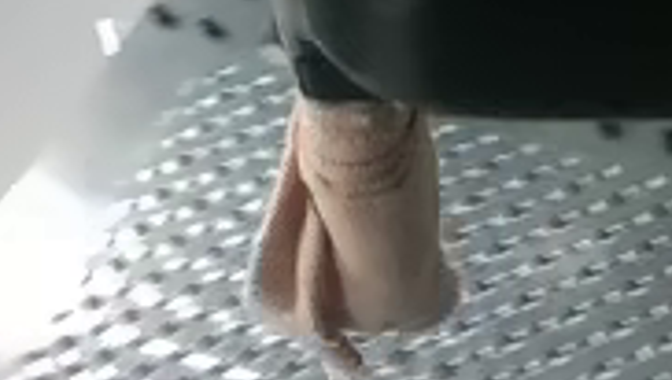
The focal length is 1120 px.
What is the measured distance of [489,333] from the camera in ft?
1.471

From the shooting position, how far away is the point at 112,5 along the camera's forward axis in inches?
25.12

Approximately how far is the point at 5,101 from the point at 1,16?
7.2cm

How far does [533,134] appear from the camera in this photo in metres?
0.497

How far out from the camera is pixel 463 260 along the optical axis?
0.471 meters

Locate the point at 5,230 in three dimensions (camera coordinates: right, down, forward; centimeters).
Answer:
(-14.8, 1.9, 54.6)

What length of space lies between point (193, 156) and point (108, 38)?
11.1 cm

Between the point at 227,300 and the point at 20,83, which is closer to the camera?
the point at 227,300

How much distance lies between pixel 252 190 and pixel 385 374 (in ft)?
0.383

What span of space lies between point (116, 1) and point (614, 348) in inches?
13.73

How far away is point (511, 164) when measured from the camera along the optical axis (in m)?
0.492

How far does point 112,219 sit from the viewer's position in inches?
21.00

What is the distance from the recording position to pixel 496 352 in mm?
443

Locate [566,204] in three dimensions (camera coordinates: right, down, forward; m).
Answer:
(0.098, 0.006, 0.472)

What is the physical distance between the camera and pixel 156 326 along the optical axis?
0.493 m

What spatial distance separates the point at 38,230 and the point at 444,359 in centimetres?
20.5

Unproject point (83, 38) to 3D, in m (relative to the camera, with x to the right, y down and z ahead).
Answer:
(-0.130, -0.079, 0.623)

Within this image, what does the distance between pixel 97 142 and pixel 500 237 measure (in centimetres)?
20.6

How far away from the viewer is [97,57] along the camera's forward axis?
61.6cm
